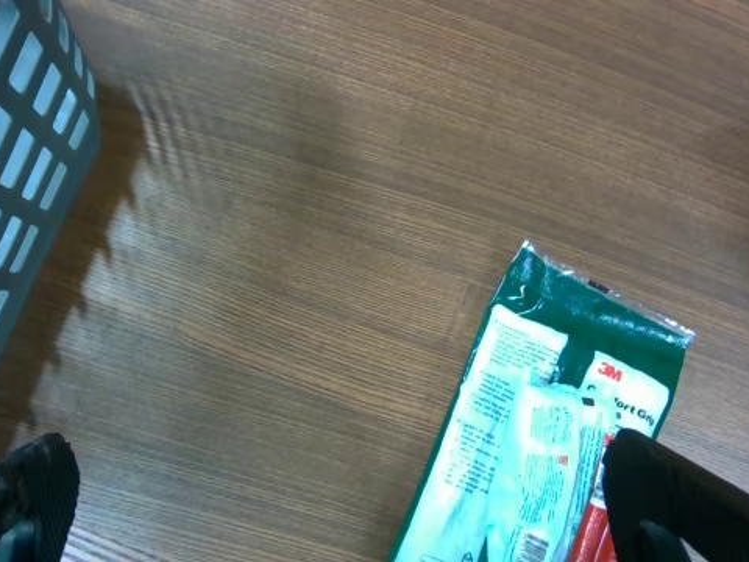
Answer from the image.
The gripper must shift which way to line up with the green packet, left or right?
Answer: right
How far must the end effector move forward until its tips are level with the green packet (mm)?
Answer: 206
